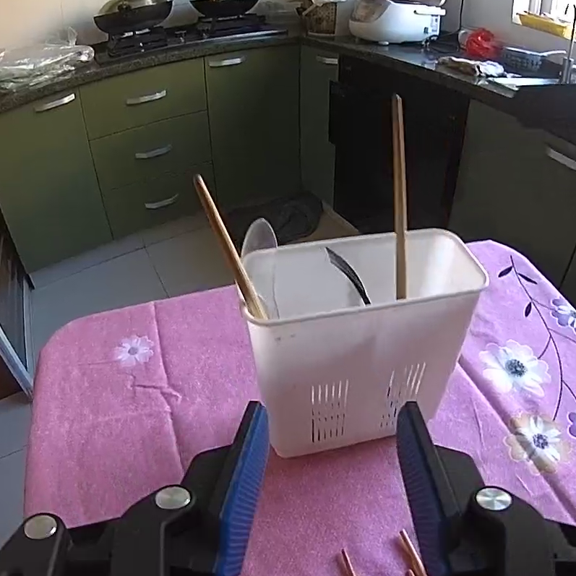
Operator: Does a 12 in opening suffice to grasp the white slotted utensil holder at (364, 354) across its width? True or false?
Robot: True.
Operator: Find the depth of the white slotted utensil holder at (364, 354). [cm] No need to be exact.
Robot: 26 cm.
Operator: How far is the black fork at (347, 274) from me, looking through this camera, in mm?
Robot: 285 mm.
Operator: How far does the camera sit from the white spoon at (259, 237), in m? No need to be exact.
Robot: 0.25 m.
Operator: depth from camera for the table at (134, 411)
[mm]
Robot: 361 mm.
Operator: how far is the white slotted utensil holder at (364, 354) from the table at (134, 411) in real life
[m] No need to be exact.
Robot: 0.23 m.
